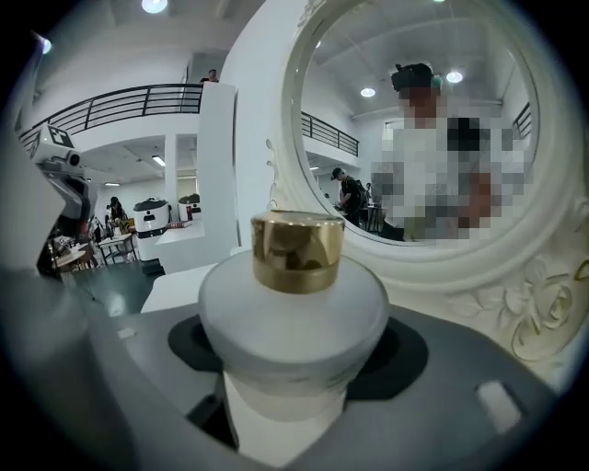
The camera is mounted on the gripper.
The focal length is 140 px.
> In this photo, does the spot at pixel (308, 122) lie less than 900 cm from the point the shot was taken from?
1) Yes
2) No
1
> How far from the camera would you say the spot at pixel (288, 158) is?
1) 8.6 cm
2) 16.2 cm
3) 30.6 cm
3
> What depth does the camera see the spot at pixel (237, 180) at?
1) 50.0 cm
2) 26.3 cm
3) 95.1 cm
3
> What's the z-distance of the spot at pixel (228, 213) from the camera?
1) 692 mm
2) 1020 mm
2
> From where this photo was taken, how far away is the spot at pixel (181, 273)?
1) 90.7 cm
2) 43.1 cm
2
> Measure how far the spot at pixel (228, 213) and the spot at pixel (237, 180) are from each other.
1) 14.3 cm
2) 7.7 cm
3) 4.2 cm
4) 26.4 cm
4
